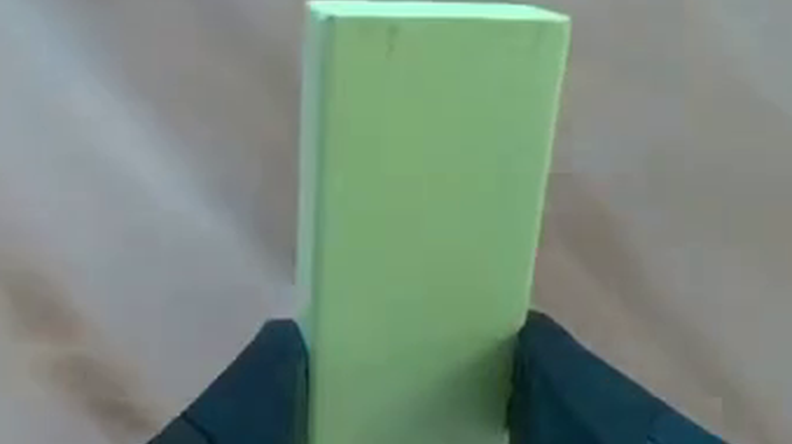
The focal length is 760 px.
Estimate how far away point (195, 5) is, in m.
0.15
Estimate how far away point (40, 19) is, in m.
0.16
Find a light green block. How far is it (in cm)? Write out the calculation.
Position in the image: (433, 75)
Edge pixels: (300, 232), (536, 239)
Apparent span = √((536 - 300)² + (239 - 232)²) = 236 px
Real span ≈ 2.9 cm
Depth = focal length · real span / apparent span = 760 · 2.9 / 236 = 9.3 cm
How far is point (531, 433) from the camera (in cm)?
8.7
